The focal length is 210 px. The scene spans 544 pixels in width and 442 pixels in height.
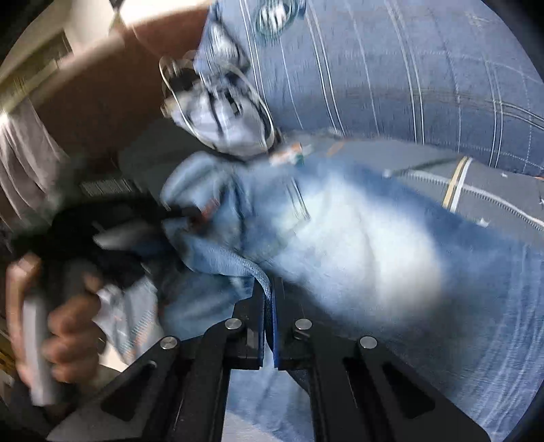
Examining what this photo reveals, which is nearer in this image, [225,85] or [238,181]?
[238,181]

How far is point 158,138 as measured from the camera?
38.0 cm

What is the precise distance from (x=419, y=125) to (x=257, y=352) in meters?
0.403

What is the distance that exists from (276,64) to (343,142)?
20.8 centimetres

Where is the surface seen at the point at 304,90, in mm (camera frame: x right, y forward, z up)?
(68, 345, 273)

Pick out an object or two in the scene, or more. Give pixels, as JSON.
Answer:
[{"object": "light-wash jeans", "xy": [357, 245]}]

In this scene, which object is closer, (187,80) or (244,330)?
(244,330)

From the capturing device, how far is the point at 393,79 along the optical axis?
0.240m

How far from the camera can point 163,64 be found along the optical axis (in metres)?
0.387

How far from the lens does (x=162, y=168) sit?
33.3 cm

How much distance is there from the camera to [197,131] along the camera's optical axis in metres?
0.372

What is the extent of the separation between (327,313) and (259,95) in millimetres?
431

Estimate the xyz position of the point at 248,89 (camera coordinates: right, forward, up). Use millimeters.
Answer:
(-47, 378, 299)

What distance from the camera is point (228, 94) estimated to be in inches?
14.97

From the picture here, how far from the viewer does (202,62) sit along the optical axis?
0.349m

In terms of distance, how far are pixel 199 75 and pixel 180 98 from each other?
0.071 meters

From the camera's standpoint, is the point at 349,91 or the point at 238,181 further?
the point at 349,91

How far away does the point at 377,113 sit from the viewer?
0.302m
